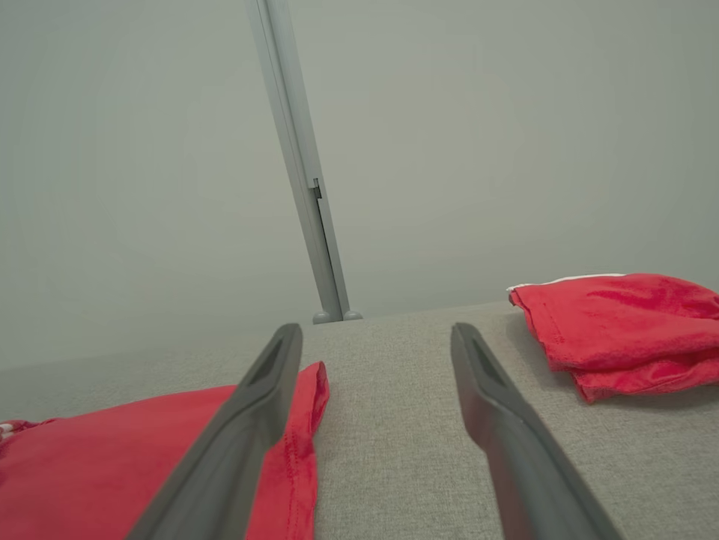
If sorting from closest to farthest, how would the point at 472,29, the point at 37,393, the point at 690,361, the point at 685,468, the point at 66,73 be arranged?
the point at 685,468 < the point at 690,361 < the point at 37,393 < the point at 472,29 < the point at 66,73

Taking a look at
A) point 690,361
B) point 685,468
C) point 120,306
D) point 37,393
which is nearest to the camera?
point 685,468

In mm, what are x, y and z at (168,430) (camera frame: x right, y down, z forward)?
(-129, 108, 243)

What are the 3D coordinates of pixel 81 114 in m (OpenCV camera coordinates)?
(-0.488, -0.273, 0.671)

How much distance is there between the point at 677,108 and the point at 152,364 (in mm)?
807

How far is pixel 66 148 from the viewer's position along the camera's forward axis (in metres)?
0.69

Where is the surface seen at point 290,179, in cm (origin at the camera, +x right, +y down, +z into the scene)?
(-12.1, -15.9, 67.6)

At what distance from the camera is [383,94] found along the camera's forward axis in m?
0.60

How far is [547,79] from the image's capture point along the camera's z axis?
0.57 meters

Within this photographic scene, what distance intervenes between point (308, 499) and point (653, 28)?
732 mm

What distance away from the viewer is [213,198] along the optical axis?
2.294 ft

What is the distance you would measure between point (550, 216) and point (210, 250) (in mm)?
626

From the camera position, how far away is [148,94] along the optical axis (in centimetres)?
65.1

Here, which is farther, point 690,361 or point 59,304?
point 59,304

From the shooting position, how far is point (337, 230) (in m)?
0.68

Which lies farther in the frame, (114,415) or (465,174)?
(465,174)

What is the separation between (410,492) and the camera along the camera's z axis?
0.635 feet

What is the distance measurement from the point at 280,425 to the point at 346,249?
61.4 centimetres

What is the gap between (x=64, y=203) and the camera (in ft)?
2.38

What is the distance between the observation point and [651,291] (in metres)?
0.29

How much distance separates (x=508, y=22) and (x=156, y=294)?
790mm

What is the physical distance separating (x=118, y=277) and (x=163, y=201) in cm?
20.1

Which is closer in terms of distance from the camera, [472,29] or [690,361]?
[690,361]
